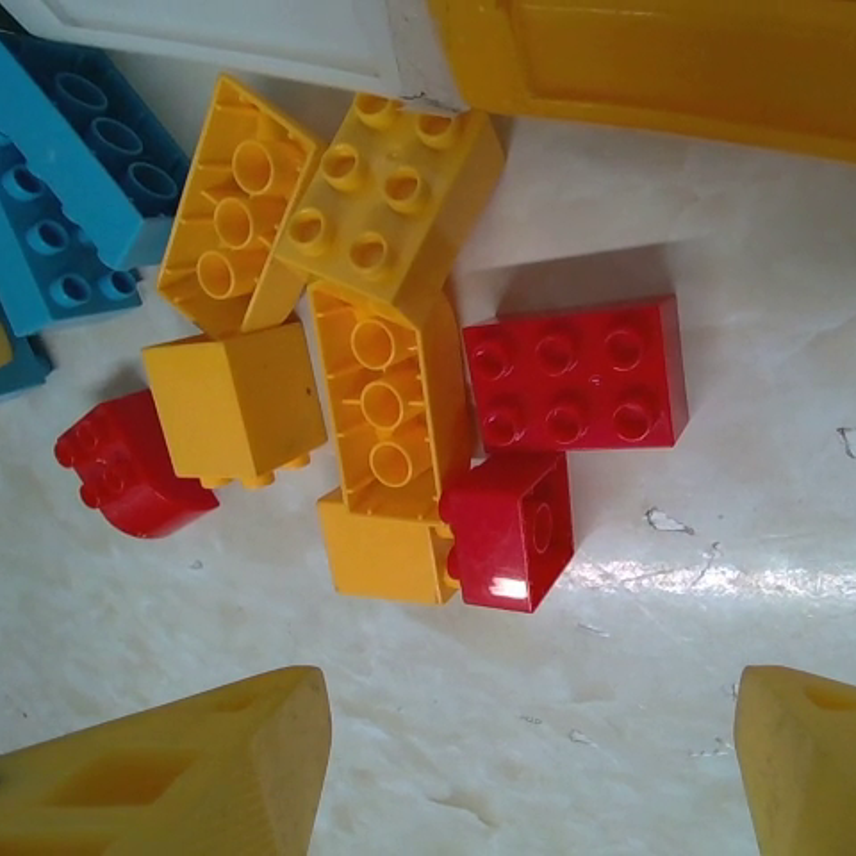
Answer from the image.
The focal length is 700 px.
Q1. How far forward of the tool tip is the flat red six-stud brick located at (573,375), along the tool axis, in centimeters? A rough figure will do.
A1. 8 centimeters along the approach axis.

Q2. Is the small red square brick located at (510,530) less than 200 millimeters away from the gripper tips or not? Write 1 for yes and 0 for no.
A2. 1

